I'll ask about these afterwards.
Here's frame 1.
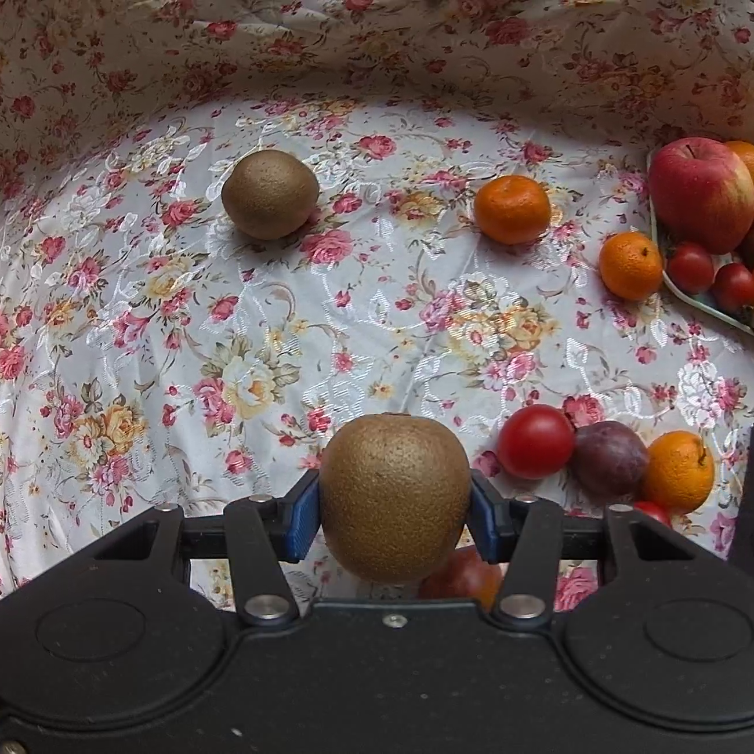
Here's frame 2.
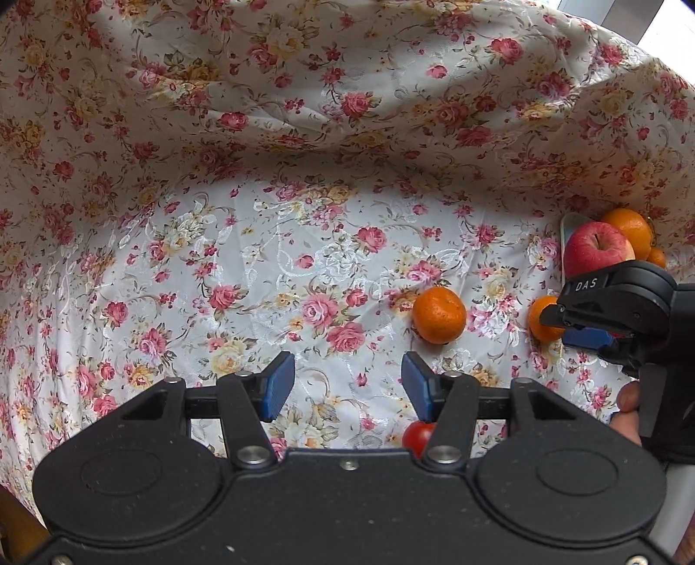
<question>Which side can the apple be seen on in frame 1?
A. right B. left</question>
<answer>A</answer>
